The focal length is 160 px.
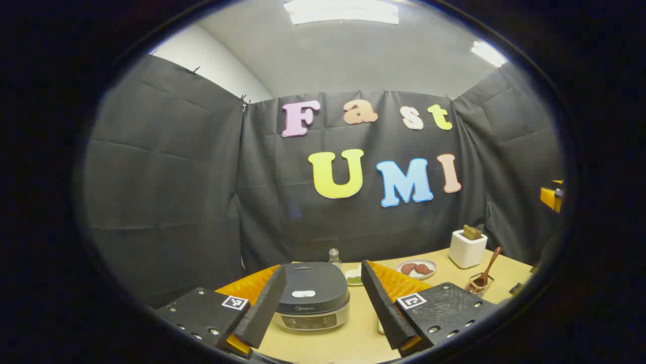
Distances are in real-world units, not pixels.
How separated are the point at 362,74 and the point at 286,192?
238.0cm

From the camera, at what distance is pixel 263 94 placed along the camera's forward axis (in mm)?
2309

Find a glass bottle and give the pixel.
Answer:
[333,257]

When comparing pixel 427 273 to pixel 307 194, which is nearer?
pixel 427 273

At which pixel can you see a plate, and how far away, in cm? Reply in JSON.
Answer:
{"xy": [416, 268], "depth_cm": 55.7}

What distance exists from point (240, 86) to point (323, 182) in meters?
2.046

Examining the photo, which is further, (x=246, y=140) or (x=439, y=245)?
(x=246, y=140)

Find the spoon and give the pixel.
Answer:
(491, 263)

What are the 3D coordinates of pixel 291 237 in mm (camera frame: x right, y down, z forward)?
(-201, 393, 939)

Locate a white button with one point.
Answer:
(303, 293)

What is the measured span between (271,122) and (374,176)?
2.841 ft

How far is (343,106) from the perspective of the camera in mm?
1068

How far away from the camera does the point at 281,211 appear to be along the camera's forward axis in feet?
3.182

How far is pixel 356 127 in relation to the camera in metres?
1.019

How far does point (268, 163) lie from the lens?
3.404ft

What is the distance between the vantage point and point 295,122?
1084mm

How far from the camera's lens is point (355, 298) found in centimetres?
44.5

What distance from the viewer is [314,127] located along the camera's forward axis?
3.466ft

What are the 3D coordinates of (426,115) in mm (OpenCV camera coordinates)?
(813, -605, 983)

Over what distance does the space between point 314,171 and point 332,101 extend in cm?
65.3

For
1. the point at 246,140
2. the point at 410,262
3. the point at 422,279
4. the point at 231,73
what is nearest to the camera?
the point at 422,279
